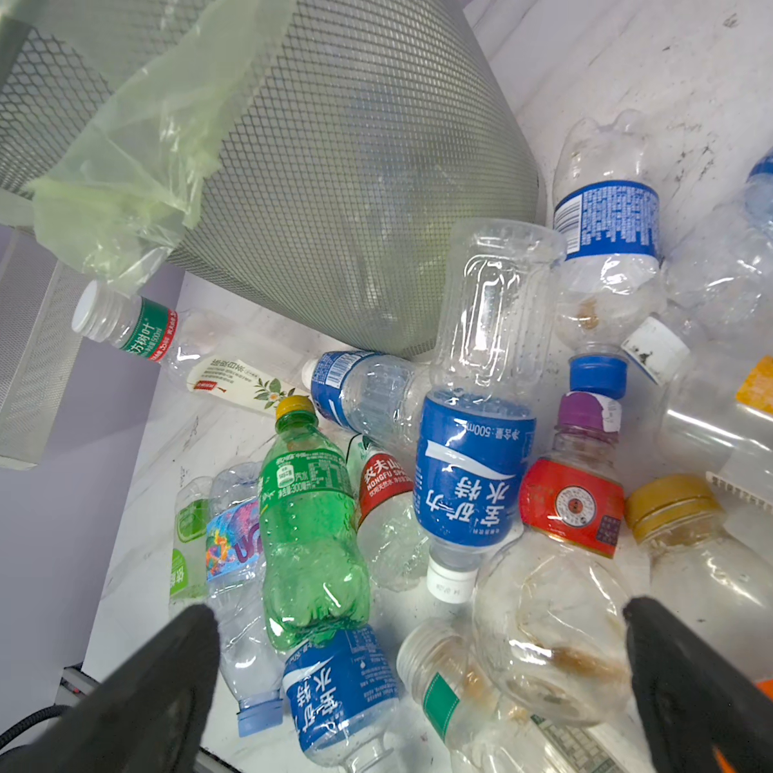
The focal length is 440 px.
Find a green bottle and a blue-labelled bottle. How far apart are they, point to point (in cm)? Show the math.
Green bottle: pixel (317, 586), depth ≈ 25.2 cm
Blue-labelled bottle: pixel (477, 425), depth ≈ 23.5 cm
Gap across the image ≈ 12.6 cm
Depth gap = 25.2 - 23.5 = 1.7 cm
Straight-line distance = √(gap across the image² + depth gap²) = √(12.6² + 1.7²) = 12.7 cm
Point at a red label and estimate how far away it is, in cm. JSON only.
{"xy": [571, 503], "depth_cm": 20.9}
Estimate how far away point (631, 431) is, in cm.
25.5
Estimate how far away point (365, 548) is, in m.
0.279
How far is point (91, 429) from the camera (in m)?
0.694
